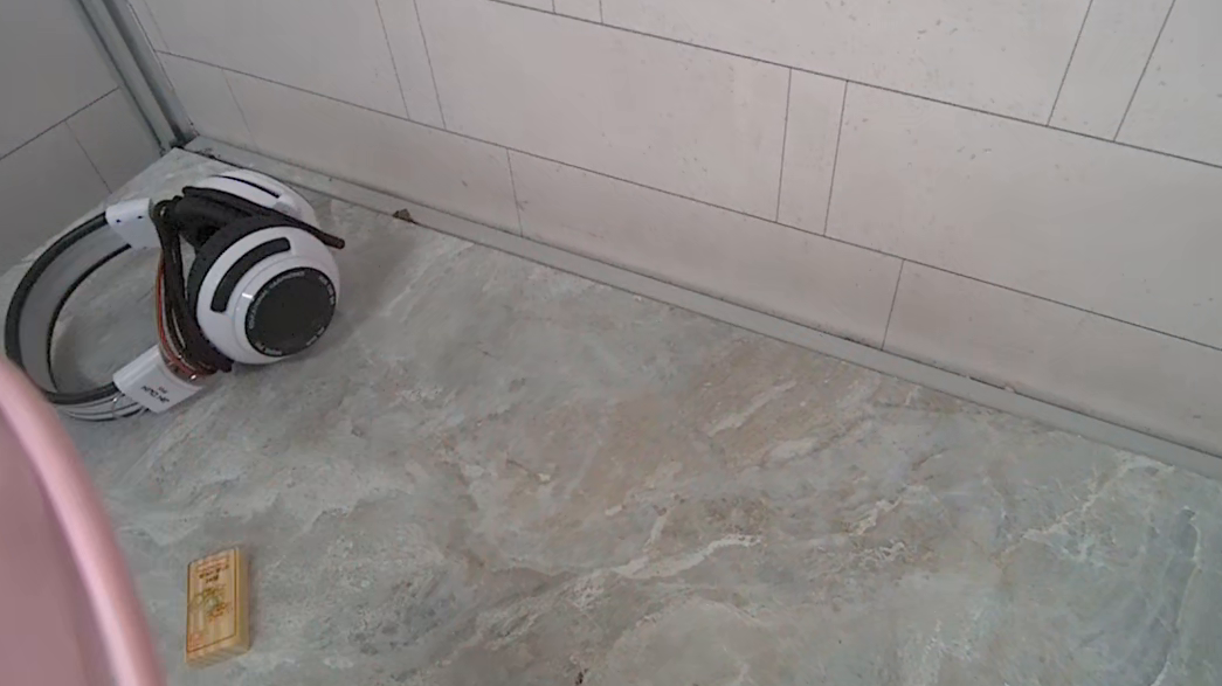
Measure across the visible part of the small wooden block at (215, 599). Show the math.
True size ≈ 5.9 cm
Edges: (213, 554), (218, 659)
Apparent size = √((218 − 213)² + (659 − 554)²) = 105 px
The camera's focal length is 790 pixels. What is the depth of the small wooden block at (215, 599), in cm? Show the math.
Distance from the camera = focal length × true size / apparent size = 790 × 5.9 / 105 = 44.4 cm
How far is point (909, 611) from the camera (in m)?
0.476
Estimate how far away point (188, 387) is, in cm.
55.7
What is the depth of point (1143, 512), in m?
0.520
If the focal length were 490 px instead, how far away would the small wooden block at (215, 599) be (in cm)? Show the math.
Distance from the camera = focal length × true size / apparent size = 490 × 5.9 / 105 = 27.5 cm
